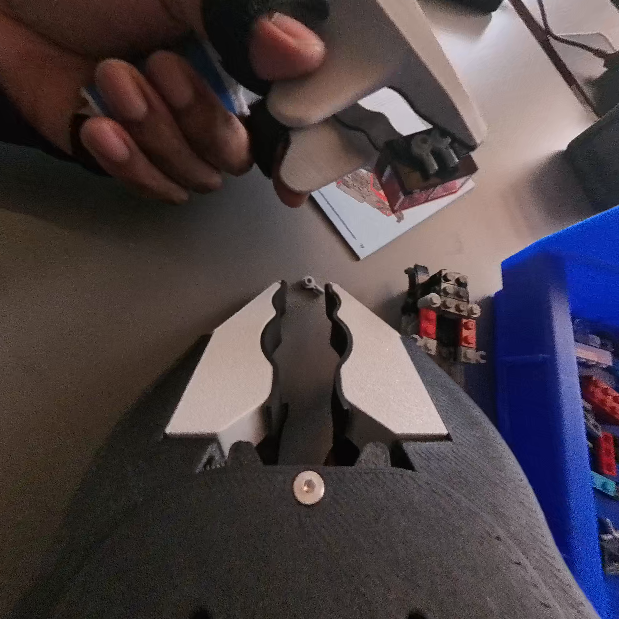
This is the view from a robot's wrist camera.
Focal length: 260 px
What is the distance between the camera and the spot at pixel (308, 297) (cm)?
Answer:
16.2 centimeters
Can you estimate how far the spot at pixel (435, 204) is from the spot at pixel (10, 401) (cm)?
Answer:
27.8 centimeters
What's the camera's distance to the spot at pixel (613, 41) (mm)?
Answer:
314 millimeters
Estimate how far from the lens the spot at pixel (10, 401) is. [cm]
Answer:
12.2 centimeters
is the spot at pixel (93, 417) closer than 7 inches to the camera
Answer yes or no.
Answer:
yes
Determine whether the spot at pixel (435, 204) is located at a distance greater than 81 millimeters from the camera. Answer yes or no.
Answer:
yes
